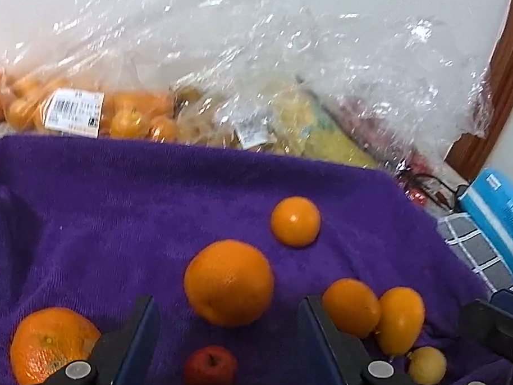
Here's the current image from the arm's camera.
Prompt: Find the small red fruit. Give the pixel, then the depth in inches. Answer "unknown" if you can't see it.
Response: x=210, y=371, 5 inches

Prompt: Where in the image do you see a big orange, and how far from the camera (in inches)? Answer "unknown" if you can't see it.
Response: x=229, y=282, 6 inches

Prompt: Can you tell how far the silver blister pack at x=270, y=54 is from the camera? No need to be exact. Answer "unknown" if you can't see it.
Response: unknown

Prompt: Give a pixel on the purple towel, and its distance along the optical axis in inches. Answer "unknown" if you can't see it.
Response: x=100, y=230, 8 inches

